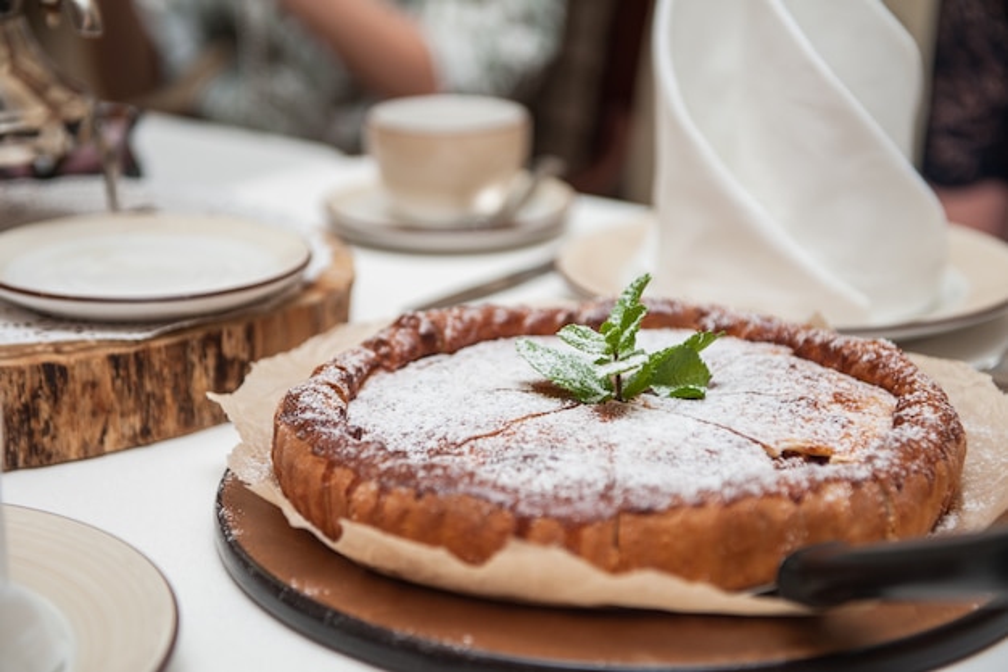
- distance the mint sprig at (620, 358) to the white saucer at (393, 234) (centimeters): 37.8
- the golden brown pie crust at (620, 537) depth value (centimeters): 67.4
- direct distance the golden brown pie crust at (620, 537)–the metal utensil at (522, 192) (centimeters): 55.8
- range to the mint sprig at (620, 358) (centimeters): 77.3
- viewer distance to the white saucer at (393, 234) (centimeters): 112.7
- range to the white coffee cup at (448, 155) (centimeters): 113.2
- the metal utensil at (522, 192) observed depth (centimeters): 120.7
